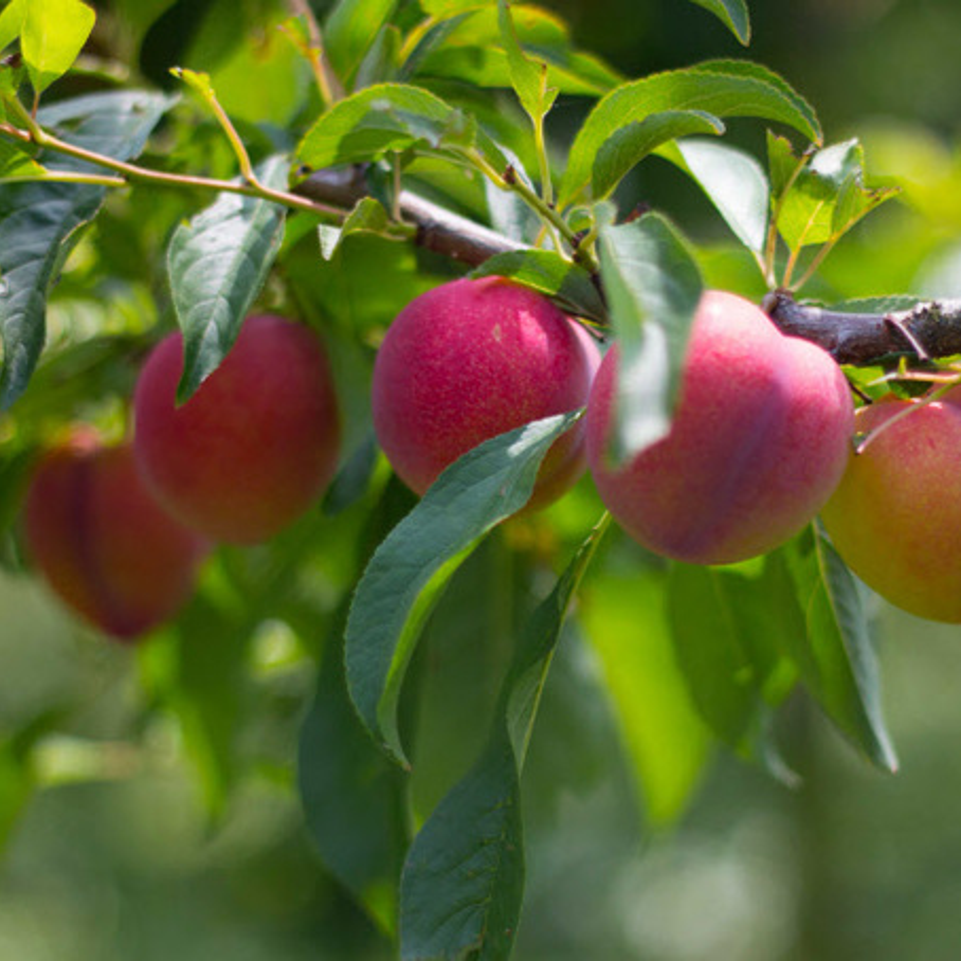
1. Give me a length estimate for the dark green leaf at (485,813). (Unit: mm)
92 mm.
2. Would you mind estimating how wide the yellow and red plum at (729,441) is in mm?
48 mm.
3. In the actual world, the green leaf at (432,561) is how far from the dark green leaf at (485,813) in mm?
61 mm.
